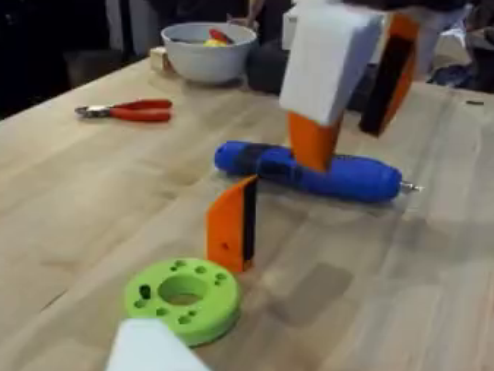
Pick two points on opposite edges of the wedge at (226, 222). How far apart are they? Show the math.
Actual size ≈ 4.1 cm
Edges: (206, 222), (254, 224)
Size in pixels = √((254 − 206)² + (224 − 222)²) = 48 px
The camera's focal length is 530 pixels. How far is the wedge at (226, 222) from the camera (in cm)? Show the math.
Depth = focal length × actual size ÷ size in pixels = 530 × 4.1 ÷ 48 = 45.3 cm
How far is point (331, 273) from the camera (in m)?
0.469
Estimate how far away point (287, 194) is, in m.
0.581
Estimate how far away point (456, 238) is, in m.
0.522
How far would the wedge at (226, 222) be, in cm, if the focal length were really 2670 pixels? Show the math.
Depth = focal length × actual size ÷ size in pixels = 2670 × 4.1 ÷ 48 = 228.1 cm
